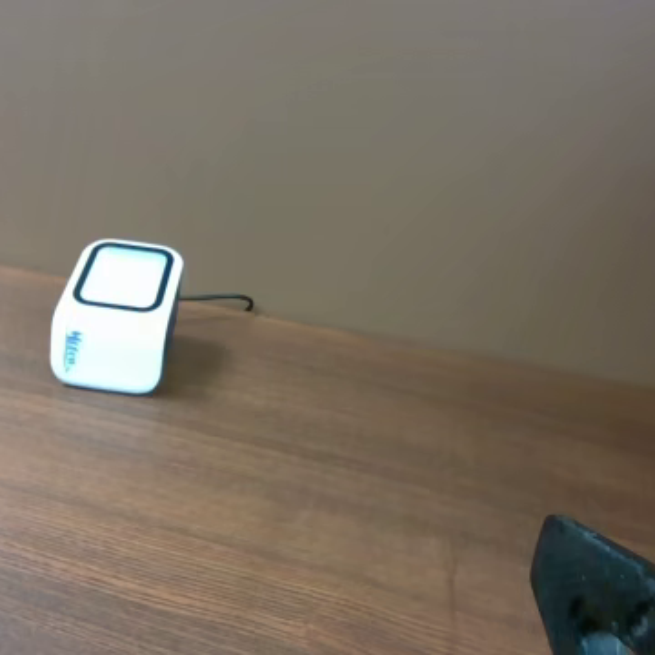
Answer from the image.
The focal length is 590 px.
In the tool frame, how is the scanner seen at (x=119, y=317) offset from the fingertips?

left by 10.3 cm, down by 11.3 cm, forward by 34.7 cm

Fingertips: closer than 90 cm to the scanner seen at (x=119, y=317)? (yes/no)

yes

